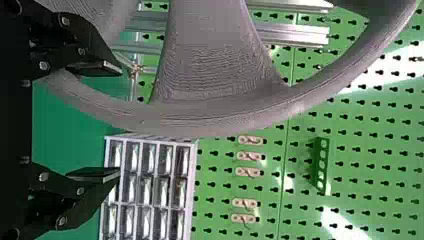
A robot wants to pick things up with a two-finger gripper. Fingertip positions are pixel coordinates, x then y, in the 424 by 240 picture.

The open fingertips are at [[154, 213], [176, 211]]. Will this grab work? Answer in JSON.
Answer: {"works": false, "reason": "misses"}

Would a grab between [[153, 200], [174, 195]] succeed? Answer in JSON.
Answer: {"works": true}

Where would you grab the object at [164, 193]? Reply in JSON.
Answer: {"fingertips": [[157, 199], [171, 195]]}

